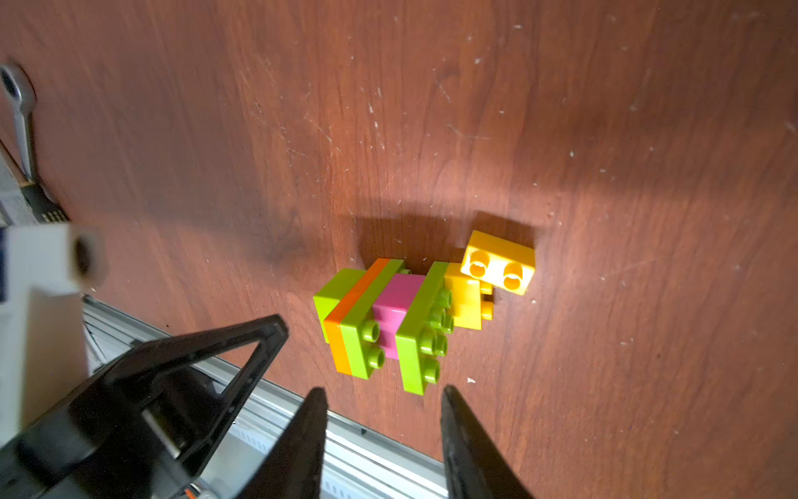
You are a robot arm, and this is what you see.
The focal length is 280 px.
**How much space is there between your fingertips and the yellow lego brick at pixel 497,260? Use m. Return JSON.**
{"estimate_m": 0.078}

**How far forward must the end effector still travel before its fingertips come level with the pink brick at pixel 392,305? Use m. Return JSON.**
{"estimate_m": 0.051}

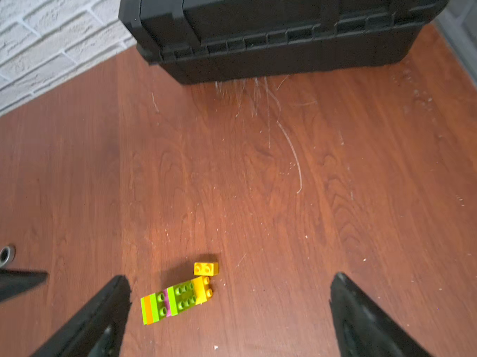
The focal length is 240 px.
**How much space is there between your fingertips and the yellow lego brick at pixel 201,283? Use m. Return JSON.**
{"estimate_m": 0.288}

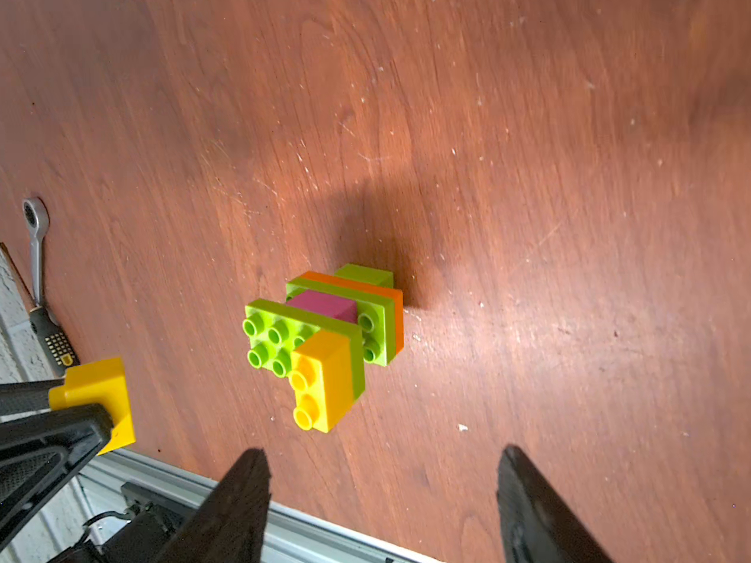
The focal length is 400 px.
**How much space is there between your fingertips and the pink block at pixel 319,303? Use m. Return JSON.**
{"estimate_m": 0.108}

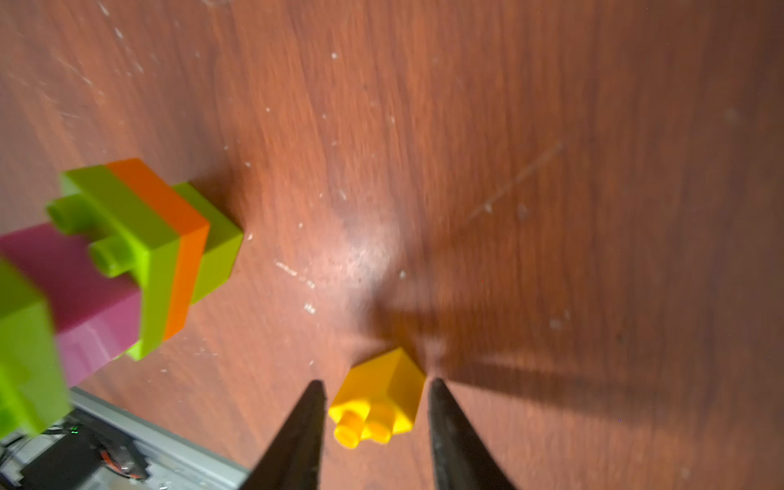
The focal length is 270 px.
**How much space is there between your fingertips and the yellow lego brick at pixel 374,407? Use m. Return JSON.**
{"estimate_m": 0.008}

